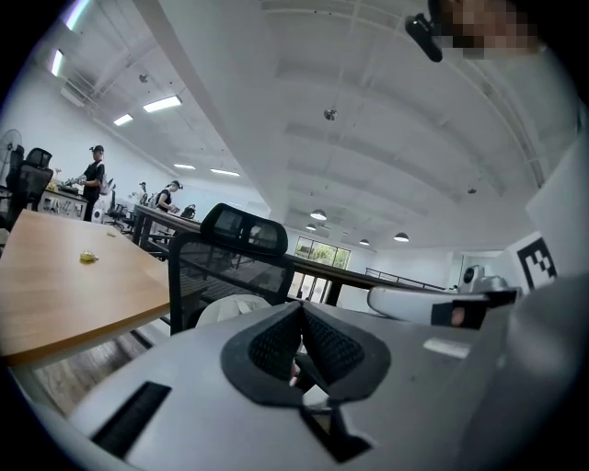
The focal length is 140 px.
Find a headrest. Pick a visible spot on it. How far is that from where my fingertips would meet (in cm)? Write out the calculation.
Where the fingertips would meet: pixel (306, 298), depth ≈ 11.0 cm
Headrest: pixel (242, 228), depth ≈ 56.3 cm
Forward = object depth - fingertip depth = 56.3 - 11.0 = 45.3 cm
Right of the fingertips ≈ -23.5 cm
Down from the fingertips ≈ -7.8 cm
Distance = √(forward² + right² + down²) = √(45.3² + (-23.5)² + (-7.8)²) = 51.6 cm
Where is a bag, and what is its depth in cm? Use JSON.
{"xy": [232, 309], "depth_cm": 36.5}
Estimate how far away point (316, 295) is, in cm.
618.0
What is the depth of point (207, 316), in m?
0.33
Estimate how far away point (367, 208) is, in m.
5.19
